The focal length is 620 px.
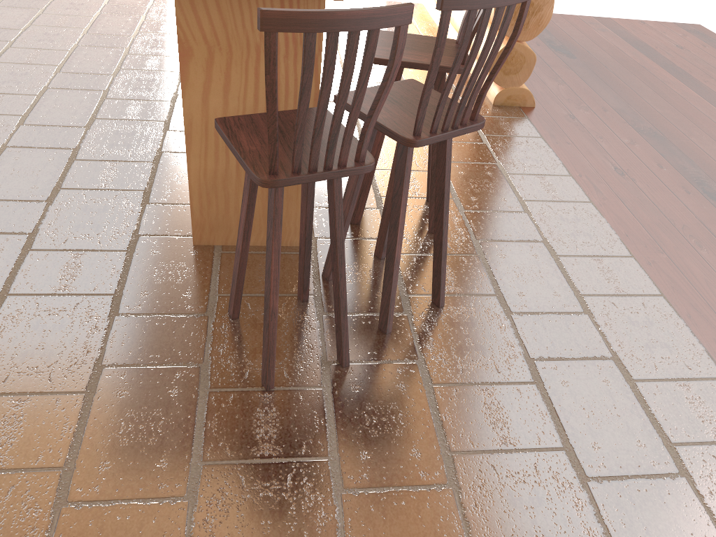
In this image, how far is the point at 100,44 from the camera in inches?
186

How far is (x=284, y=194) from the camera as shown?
275 centimetres

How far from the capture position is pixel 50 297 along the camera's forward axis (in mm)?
2488

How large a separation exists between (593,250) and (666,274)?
36 centimetres

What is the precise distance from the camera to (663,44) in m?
6.28

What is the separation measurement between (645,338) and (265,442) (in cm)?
168

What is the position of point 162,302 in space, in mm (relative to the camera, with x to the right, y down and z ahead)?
(-798, 138, 2532)

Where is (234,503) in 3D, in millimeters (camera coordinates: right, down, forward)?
(-372, 707, 1868)

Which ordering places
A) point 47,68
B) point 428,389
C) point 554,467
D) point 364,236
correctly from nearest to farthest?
1. point 554,467
2. point 428,389
3. point 364,236
4. point 47,68

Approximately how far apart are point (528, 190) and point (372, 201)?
0.95m

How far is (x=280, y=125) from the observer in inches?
78.3

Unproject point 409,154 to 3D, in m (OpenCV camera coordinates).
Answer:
(0.18, -0.39, 2.15)

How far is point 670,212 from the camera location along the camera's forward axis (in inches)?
140

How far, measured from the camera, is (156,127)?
3739mm

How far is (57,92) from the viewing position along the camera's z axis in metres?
3.98

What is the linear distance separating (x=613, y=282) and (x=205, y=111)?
2.01m

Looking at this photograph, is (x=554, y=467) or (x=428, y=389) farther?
(x=428, y=389)

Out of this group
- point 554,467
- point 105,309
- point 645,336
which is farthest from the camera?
point 645,336

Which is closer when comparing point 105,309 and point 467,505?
point 467,505

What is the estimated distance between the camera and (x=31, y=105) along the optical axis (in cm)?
380

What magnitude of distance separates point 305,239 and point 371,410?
679 mm

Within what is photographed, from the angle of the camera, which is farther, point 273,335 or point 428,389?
point 428,389

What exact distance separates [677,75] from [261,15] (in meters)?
5.27
